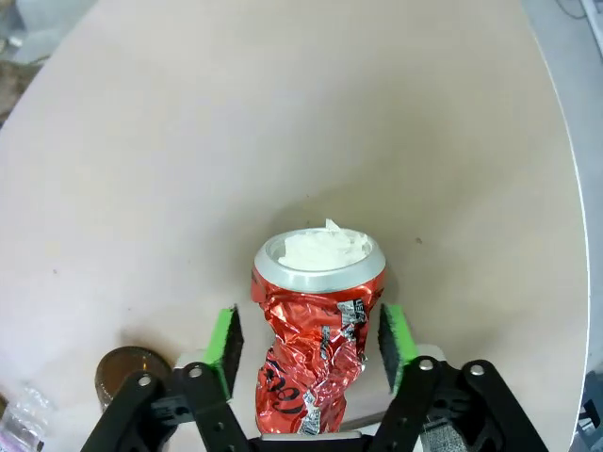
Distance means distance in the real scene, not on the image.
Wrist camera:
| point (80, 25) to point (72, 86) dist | 3 cm |
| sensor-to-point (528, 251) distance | 16 cm |
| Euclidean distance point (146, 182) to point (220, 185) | 4 cm |
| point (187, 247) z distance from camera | 17 cm |
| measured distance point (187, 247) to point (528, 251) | 18 cm |
